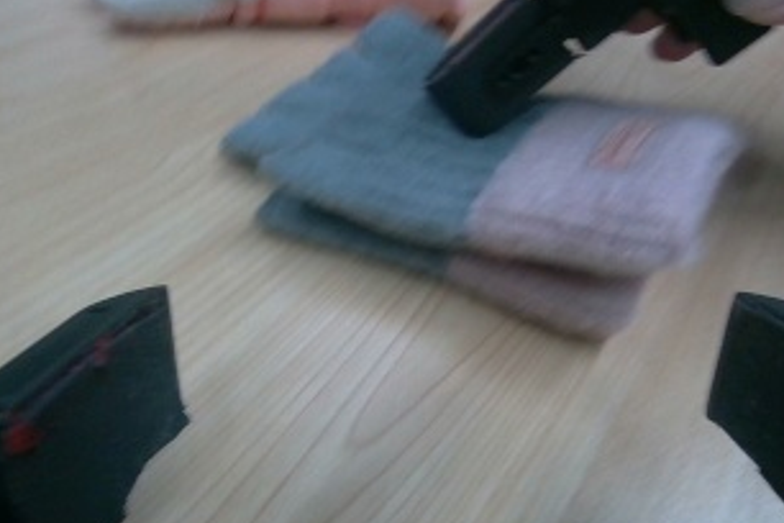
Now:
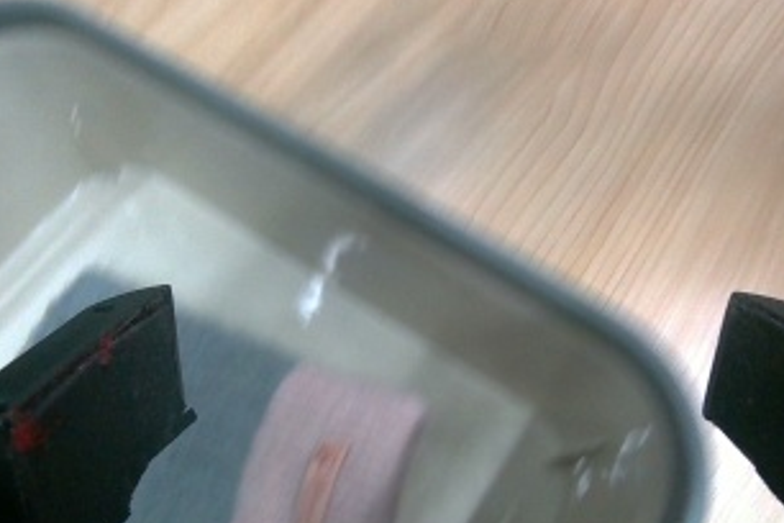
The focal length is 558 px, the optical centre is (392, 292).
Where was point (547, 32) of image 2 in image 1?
[191, 108]
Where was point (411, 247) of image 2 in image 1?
out of view
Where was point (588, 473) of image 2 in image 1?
out of view
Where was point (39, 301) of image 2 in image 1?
out of view
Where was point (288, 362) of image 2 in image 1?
out of view
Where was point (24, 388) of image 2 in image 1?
on the gripper
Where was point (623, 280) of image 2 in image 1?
hidden
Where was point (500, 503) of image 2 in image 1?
out of view
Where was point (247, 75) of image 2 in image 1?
out of view
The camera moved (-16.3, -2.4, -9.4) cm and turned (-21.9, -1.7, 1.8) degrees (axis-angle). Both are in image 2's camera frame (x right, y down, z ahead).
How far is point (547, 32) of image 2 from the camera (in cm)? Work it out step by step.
In image 1: (191, 108)
Lens distortion: small
Without the rotation = (191, 108) rotated by (21.9, 1.7, -1.8) degrees = (154, -166)
Disparity in x = 154 - 547 = -393 px
Pixels from centre = 154 - 392 = -238 px
Depth = (focal length * move right - pixels from centre * move ahead) / disparity = (558 * (-16.3) - (-238) * (-9.4)) / (-393) = (-9095.4 - 2237.2) / (-393) = -11332.6 / (-393) = 28.8 cm
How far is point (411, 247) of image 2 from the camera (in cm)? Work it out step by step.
In image 1: out of view, so can't triangulate
Depth by eye: about 17.2 cm
